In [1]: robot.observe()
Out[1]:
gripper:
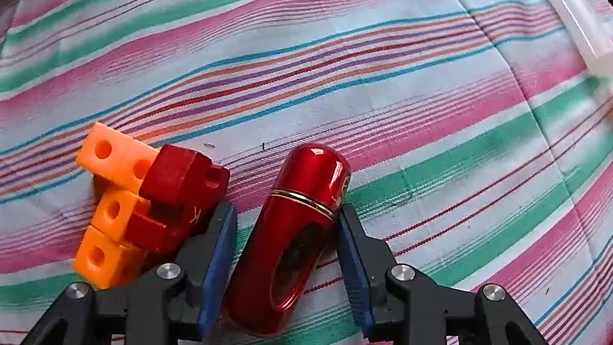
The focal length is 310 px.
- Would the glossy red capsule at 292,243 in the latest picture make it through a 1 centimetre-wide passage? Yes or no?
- no
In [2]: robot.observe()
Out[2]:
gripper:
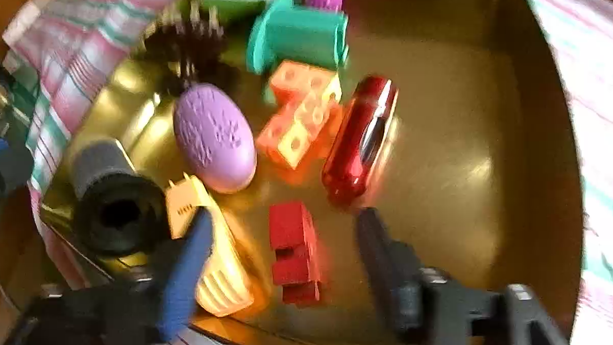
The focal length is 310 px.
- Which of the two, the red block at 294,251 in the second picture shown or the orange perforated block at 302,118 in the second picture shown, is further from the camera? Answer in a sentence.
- That's the orange perforated block.
